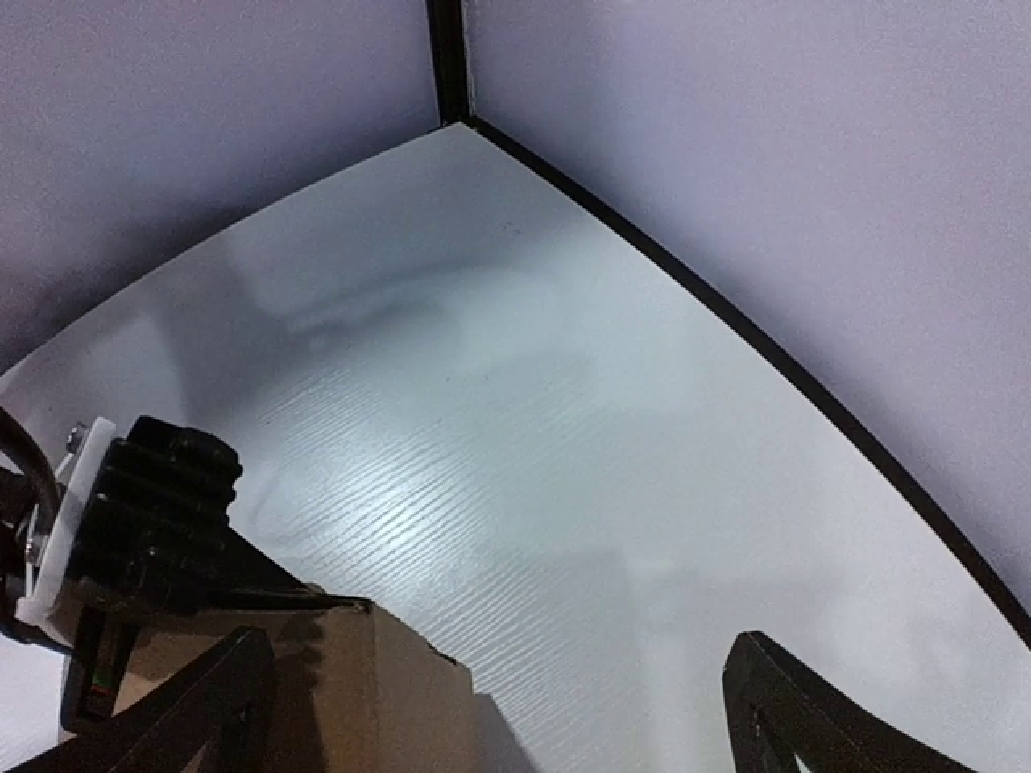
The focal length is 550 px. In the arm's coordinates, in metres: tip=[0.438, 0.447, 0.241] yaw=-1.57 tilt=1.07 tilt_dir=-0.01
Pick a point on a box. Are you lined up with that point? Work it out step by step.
Box: at (371, 701)
Spot straight below the gripper: (501, 710)
Offset right in the picture ≈ -0.027 m
Offset up in the picture ≈ -0.008 m
Picture right, in the arm's axes = (cos(yaw), sin(yaw)) = (cos(-1.57), sin(-1.57)) = (0.001, -1.000)
Picture up, in the arm's axes = (-sin(yaw), cos(yaw)) = (1.000, 0.001)
Move = offset right · picture right + offset up · picture up = -0.027 · (0.001, -1.000) + (-0.008) · (1.000, 0.001) = (-0.008, 0.027) m
Goal = tip + move = (0.438, 0.447) + (-0.008, 0.027) = (0.430, 0.474) m
Length of the move = √((-0.008)² + 0.027²) = 0.028 m
Lined up (within 0.02 m)? 0.028 ≥ 0.02, so no
